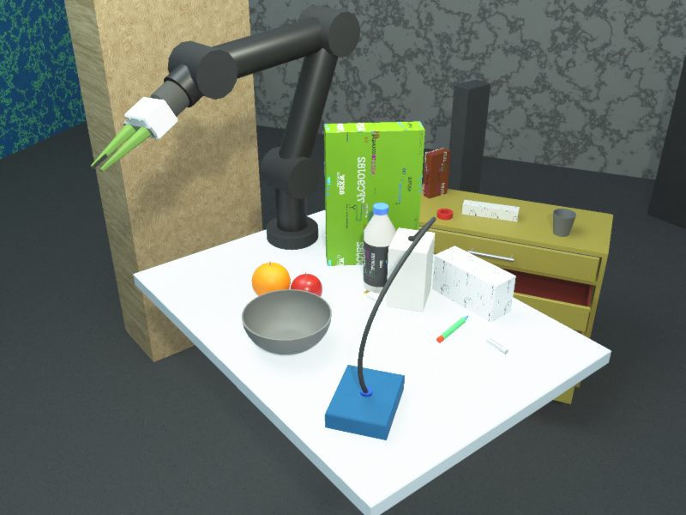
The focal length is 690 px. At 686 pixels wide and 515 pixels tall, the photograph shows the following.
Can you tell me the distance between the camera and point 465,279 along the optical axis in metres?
1.356

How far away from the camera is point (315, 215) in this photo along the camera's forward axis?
174.4cm

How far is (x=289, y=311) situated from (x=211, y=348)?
0.163m

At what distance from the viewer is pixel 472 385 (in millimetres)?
1177

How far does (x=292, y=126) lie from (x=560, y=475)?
4.652 feet

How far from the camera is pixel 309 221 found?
1636 millimetres

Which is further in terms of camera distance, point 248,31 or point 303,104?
point 248,31

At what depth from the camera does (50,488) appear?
212.8 centimetres

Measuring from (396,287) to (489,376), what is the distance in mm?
261

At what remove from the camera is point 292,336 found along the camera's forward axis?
4.244 feet

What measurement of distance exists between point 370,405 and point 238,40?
0.751 meters

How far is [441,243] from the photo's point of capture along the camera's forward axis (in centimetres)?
246.5

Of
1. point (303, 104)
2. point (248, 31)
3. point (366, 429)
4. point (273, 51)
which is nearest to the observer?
point (366, 429)

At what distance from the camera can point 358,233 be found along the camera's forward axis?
1.492m

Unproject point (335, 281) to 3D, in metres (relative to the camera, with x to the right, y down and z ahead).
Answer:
(-0.015, 0.050, 1.472)

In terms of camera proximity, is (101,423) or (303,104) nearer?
(303,104)

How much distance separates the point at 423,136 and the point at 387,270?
0.914 ft

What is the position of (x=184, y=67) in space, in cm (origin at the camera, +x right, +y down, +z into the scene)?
(-29.5, -35.4, 129.6)

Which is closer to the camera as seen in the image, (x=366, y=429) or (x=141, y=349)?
(x=366, y=429)

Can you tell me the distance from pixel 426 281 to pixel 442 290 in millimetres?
81

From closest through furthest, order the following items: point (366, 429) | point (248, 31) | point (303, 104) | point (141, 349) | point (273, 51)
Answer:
point (366, 429) < point (273, 51) < point (303, 104) < point (248, 31) < point (141, 349)

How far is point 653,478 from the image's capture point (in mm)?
2167

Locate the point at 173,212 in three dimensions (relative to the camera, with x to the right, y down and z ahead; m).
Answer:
(-0.599, -0.159, 2.457)
